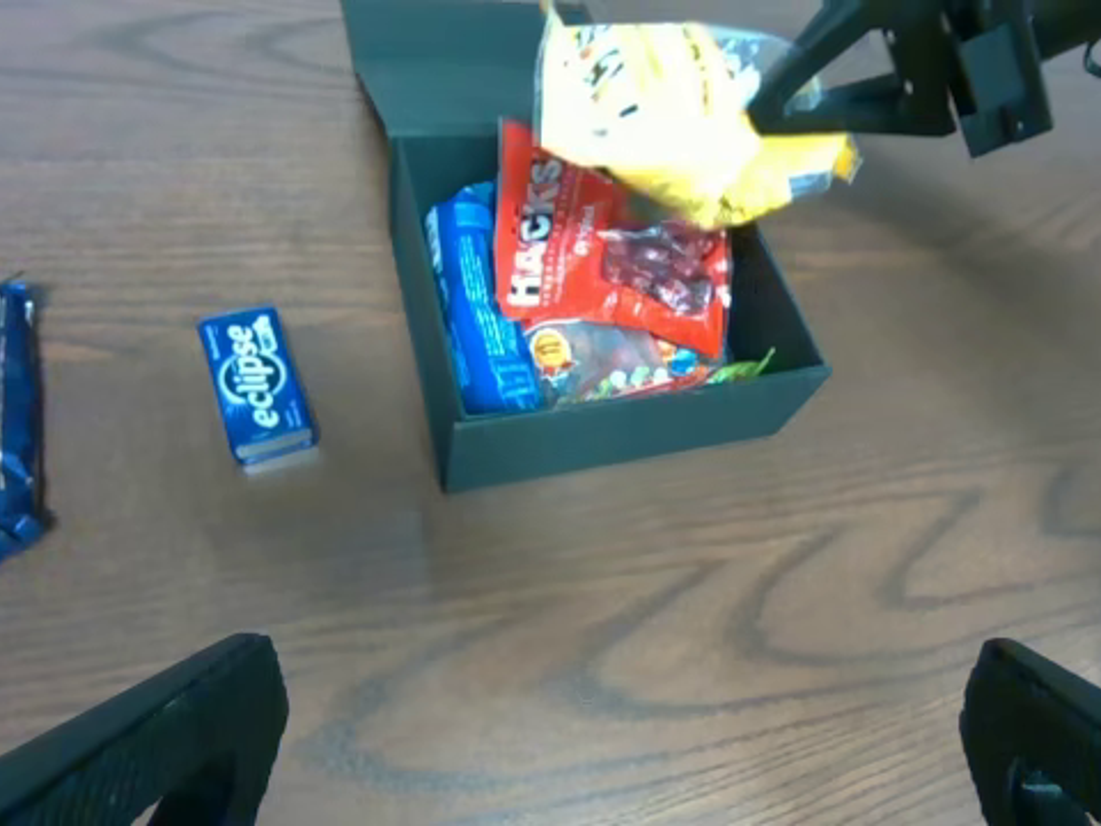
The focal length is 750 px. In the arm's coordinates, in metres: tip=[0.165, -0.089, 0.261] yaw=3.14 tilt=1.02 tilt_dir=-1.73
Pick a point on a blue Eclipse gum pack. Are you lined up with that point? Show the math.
Blue Eclipse gum pack: pixel (241, 336)
Where the gripper would land if lowered straight down: (454, 805)
Gap right in the image ≈ -0.134 m
Gap up in the image ≈ 0.211 m
Image right, in the arm's axes = (cos(yaw), sin(yaw)) = (cos(3.14), sin(3.14)) = (-1.000, 0.002)
Image up, in the arm's axes = (-sin(yaw), cos(yaw)) = (-0.002, -1.000)
Move = gap right × image right + gap up × image up = -0.134 × (-1.000, 0.002) + 0.211 × (-0.002, -1.000) = (0.134, -0.211) m
New position = tip + move = (0.165, -0.089) + (0.134, -0.211) = (0.299, -0.300) m
Distance to move = √(0.134² + (-0.211)²) = 0.250 m
Lined up (within 0.02 m)? 0.250 ≥ 0.02, so no
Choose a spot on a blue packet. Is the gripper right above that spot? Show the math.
Blue packet: pixel (498, 382)
Where the gripper would land if lowered straight down: (454, 805)
Gap right in the image ≈ -0.002 m
Gap up in the image ≈ 0.190 m
Image right, in the arm's axes = (cos(yaw), sin(yaw)) = (cos(3.14), sin(3.14)) = (-1.000, 0.002)
Image up, in the arm's axes = (-sin(yaw), cos(yaw)) = (-0.002, -1.000)
Move = gap right × image right + gap up × image up = -0.002 × (-1.000, 0.002) + 0.190 × (-0.002, -1.000) = (0.002, -0.190) m
New position = tip + move = (0.165, -0.089) + (0.002, -0.190) = (0.167, -0.279) m
Distance to move = √(0.002² + (-0.190)²) = 0.190 m
Lined up (within 0.02 m)? 0.190 ≥ 0.02, so no
